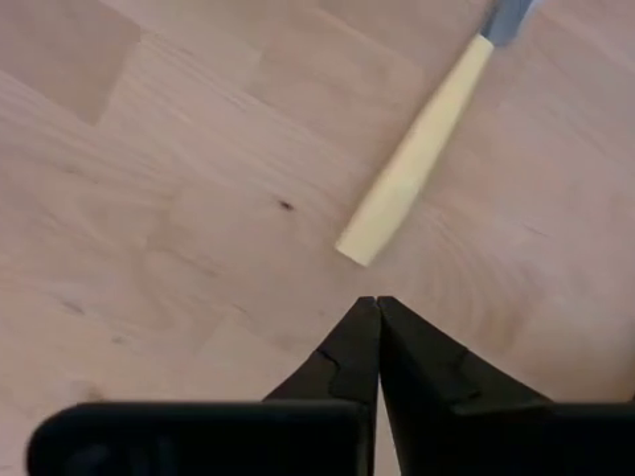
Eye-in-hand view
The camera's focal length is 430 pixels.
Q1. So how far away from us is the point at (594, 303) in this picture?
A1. approximately 197 millimetres

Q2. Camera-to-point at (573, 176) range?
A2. approximately 191 millimetres

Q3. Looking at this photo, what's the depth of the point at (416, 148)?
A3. approximately 184 millimetres

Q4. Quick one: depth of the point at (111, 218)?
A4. approximately 201 millimetres

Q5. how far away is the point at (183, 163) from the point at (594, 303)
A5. approximately 203 millimetres

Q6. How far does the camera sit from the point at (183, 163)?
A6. approximately 197 millimetres

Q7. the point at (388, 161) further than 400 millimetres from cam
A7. no

